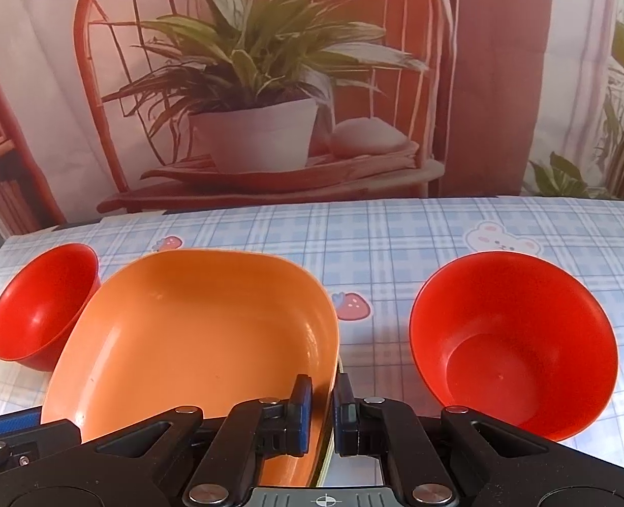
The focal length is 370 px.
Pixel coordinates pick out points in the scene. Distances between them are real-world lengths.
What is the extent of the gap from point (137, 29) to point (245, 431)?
1.346ft

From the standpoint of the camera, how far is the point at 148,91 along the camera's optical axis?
378 mm

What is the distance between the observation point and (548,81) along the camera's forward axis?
34.6 centimetres

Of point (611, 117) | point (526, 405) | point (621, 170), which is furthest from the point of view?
point (621, 170)

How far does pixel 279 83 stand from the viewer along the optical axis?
0.377 m

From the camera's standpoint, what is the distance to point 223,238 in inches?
13.31

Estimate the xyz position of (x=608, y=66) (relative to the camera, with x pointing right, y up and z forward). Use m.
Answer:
(0.347, 0.236, 0.311)

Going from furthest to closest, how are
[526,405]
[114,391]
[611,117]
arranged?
[611,117]
[526,405]
[114,391]

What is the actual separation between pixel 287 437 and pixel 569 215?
0.346 meters

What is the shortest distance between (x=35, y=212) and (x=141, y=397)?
494 millimetres

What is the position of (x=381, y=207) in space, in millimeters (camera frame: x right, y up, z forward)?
(64, 43, 347)

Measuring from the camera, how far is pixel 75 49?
32.9cm

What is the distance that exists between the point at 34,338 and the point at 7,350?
0.041 metres

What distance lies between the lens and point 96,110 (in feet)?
1.276

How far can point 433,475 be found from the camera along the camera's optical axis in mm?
57

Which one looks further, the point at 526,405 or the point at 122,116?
the point at 122,116

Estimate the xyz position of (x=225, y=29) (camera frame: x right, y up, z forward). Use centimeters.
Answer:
(-8.8, 22.9, 33.3)

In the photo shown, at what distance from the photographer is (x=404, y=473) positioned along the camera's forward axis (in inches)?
2.31

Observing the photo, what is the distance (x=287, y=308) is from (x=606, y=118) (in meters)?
0.472

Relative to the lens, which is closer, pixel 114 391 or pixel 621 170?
pixel 114 391

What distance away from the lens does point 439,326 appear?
207 mm

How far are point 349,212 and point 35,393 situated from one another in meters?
0.315

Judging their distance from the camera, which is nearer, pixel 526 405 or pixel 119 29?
pixel 526 405
